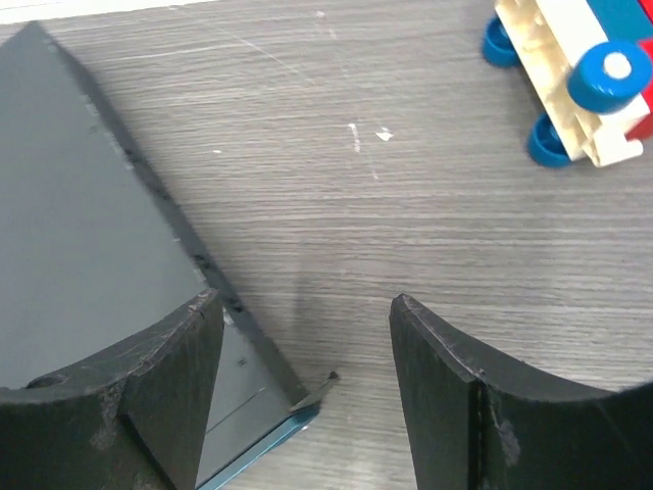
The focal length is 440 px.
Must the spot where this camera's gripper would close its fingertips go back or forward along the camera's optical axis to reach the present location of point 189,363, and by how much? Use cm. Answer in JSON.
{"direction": "back", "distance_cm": 4.1}

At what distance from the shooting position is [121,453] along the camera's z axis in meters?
0.07

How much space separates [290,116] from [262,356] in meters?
0.14

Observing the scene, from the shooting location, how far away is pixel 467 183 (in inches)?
9.17

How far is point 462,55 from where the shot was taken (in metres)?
0.25

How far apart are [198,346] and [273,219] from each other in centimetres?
13.9

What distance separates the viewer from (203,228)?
25.6 cm

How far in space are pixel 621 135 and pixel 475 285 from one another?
89mm

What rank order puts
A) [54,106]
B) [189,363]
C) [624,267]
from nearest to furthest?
1. [189,363]
2. [624,267]
3. [54,106]

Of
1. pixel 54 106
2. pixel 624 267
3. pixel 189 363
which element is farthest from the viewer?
pixel 54 106

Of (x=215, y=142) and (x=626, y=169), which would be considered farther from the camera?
(x=215, y=142)

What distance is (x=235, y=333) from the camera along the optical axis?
0.624 ft

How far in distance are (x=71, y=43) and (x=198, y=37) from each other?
10.3 cm

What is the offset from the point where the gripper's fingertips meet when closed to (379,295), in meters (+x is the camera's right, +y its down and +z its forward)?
(0.034, 0.006, 0.078)

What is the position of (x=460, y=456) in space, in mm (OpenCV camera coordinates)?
(24, 38, 80)

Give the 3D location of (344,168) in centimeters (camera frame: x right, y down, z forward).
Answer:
(1.0, -4.2, 24.9)

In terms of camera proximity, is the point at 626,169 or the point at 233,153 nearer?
the point at 626,169

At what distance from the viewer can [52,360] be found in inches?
8.06

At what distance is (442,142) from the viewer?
241 millimetres

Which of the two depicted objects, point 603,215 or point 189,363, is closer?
point 189,363

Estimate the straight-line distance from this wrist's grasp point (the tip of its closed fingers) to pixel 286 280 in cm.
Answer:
9.1

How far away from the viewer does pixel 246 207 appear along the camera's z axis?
10.01 inches

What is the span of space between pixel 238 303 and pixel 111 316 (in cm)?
6.1

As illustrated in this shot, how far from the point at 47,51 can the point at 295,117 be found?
155mm

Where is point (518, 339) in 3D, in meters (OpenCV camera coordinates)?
(0.090, 0.044, 0.209)

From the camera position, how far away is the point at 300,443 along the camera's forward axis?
0.706ft

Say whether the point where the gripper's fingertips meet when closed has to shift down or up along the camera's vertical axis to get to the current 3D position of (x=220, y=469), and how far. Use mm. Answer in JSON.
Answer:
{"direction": "down", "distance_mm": 72}
